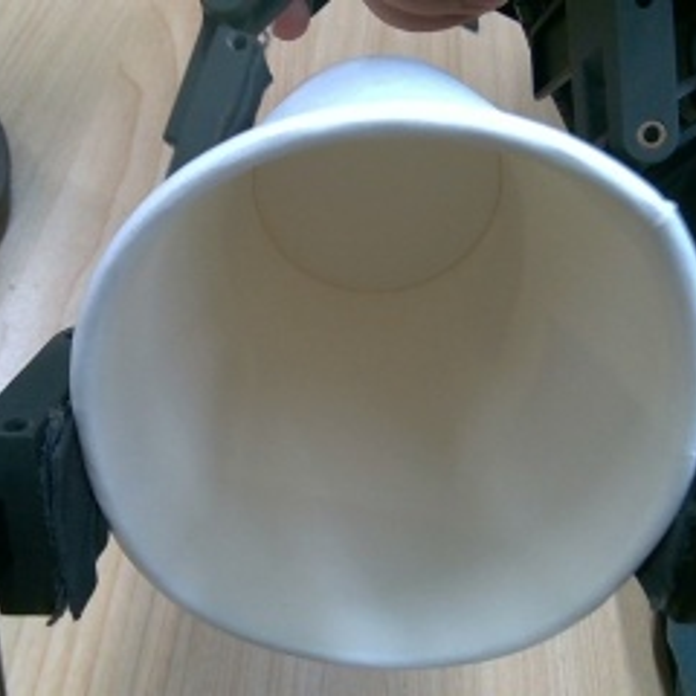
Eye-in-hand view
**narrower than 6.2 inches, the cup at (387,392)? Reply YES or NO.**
YES.

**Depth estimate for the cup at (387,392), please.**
About 12 centimetres.

